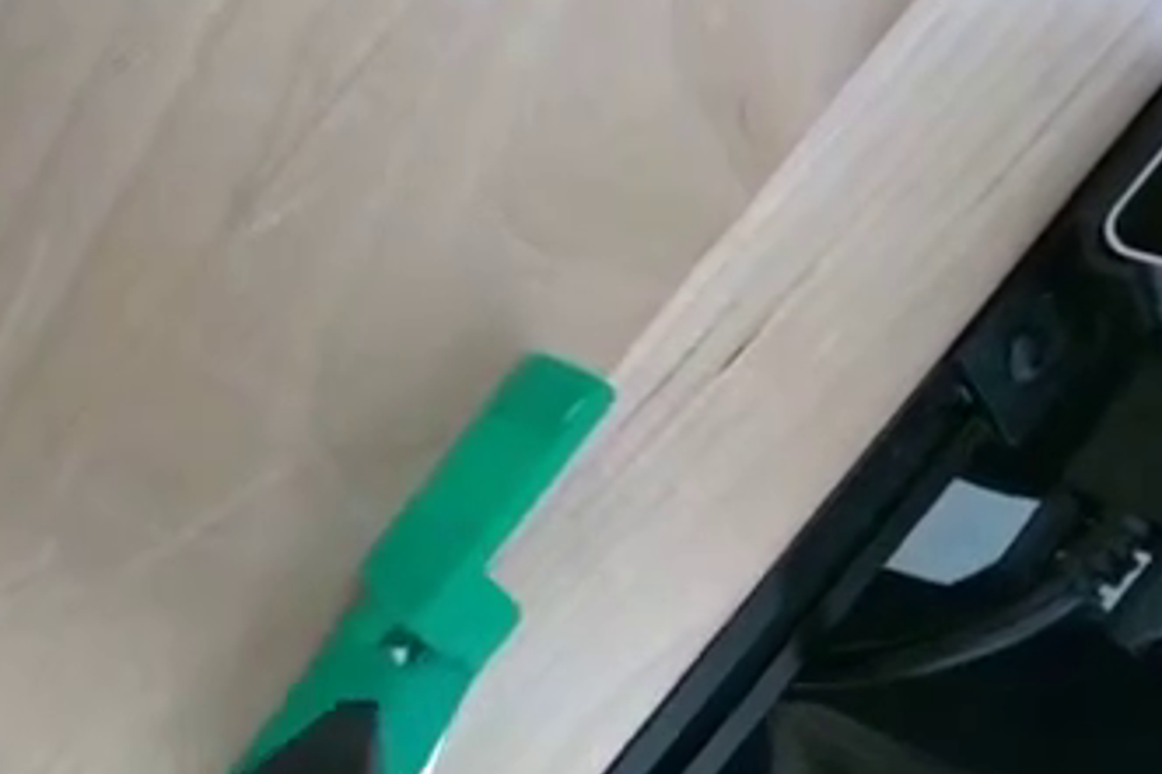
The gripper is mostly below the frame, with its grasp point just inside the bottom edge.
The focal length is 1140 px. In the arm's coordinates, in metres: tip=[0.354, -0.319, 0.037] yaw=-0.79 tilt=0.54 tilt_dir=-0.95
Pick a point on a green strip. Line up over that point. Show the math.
Green strip: at (456, 565)
Spot straight below the gripper: (472, 655)
Error right in the picture: about -0.001 m
Error up in the picture: about 0.009 m
Picture right, in the arm's axes = (cos(yaw), sin(yaw)) = (cos(-0.79), sin(-0.79)) = (0.704, -0.710)
Picture up, in the arm's axes = (-sin(yaw), cos(yaw)) = (0.710, 0.704)
Move = error right * picture right + error up * picture up = -0.001 * (0.704, -0.710) + 0.009 * (0.710, 0.704) = (0.006, 0.007) m
Target = tip + move = (0.354, -0.319) + (0.006, 0.007) = (0.360, -0.312) m
Length of the move = sqrt(0.006^2 + 0.007^2) = 0.009 m
Already lined up (within 0.02 m)? 0.009 < 0.02, so yes
